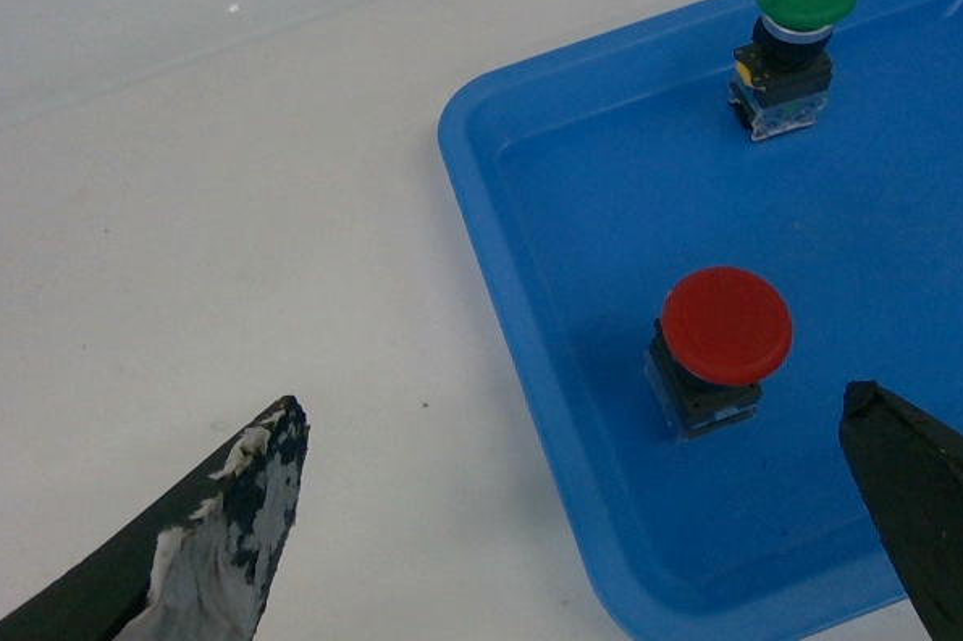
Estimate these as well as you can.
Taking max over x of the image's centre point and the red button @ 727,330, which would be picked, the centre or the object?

the object

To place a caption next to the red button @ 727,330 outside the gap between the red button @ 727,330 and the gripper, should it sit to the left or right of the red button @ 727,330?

right

